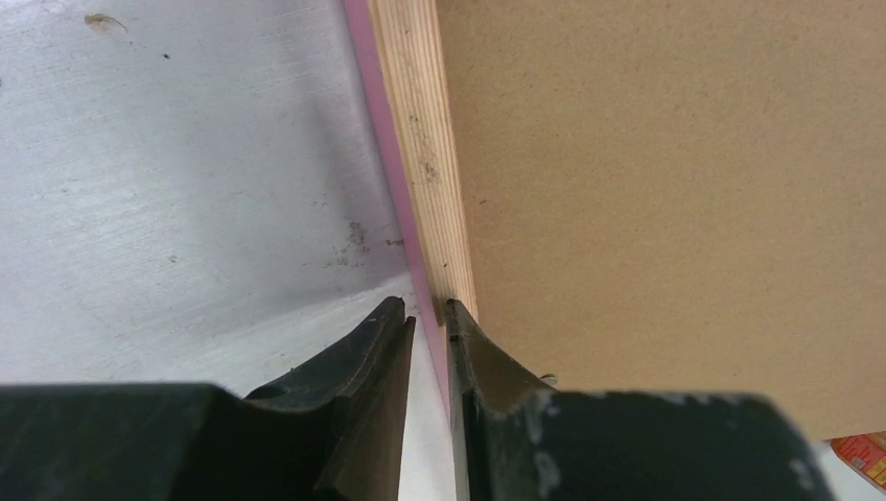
Q: How far must the arm move sideways so the gripper is aligned with the brown backing seen at (669, 124)?
A: Right: 3.2 inches
Q: In the approach direction, what's the distance between the fingertips and the brown backing seen at (669, 124)?
A: 2.0 inches
